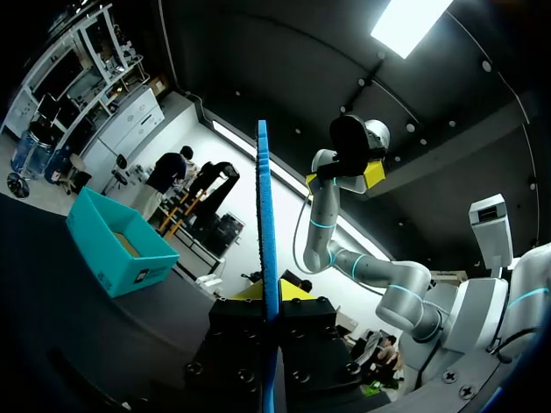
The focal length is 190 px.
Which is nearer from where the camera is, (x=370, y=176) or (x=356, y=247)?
(x=370, y=176)

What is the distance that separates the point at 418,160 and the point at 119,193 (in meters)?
4.164

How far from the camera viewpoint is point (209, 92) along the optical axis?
10.680 feet

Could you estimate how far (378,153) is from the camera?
0.817 ft

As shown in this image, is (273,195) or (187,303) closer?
(187,303)

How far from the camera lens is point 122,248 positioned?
0.310 m

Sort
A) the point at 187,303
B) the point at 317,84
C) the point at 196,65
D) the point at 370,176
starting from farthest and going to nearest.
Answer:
the point at 196,65 → the point at 317,84 → the point at 187,303 → the point at 370,176

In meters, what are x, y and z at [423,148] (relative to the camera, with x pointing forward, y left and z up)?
(1.541, -1.697, 0.671)

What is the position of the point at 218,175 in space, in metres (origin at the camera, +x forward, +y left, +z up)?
(2.410, 0.772, 0.418)

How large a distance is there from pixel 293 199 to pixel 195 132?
8.272 ft

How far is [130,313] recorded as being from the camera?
295mm

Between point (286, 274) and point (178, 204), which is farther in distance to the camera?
point (286, 274)

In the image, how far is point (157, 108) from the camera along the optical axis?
2.354m

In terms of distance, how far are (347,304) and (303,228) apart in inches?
73.10

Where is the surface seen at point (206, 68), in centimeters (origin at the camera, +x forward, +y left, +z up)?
(266.8, 132.6, 267.4)

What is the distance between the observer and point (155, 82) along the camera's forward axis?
1997 mm

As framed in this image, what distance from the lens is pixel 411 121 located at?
1.604m

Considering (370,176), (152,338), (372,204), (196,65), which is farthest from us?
(372,204)

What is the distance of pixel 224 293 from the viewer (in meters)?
2.847

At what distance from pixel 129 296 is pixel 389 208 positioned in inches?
154.03

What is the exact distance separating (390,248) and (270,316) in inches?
158.66

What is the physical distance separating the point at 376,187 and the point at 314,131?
1.378 metres

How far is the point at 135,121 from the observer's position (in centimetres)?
209.2
